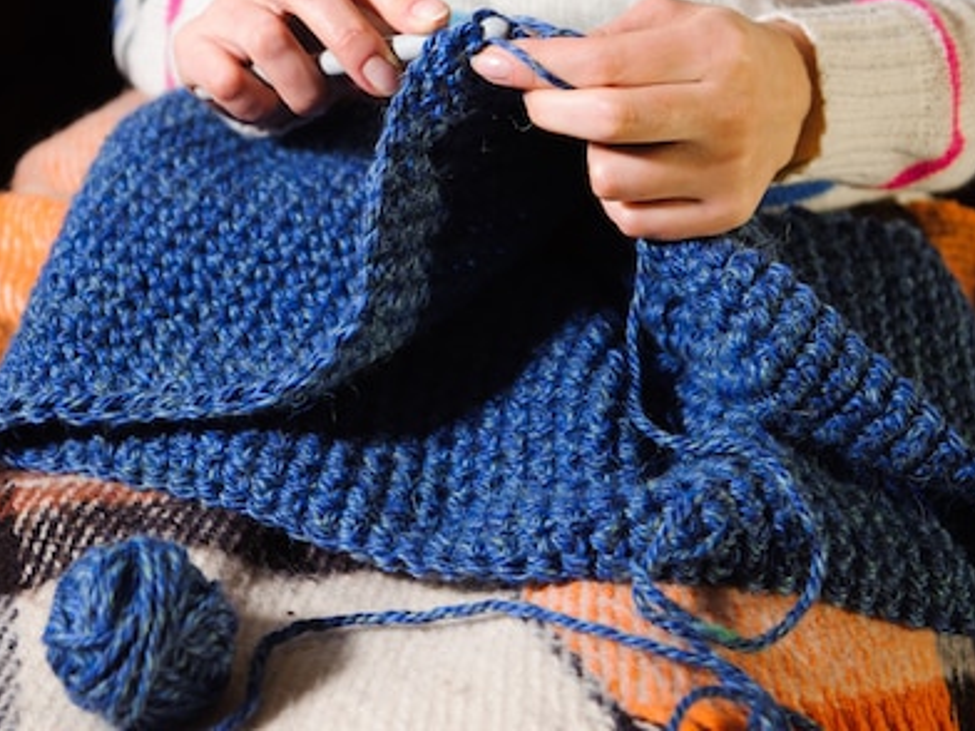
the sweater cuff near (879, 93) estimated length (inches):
3.1
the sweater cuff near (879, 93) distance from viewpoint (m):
0.902
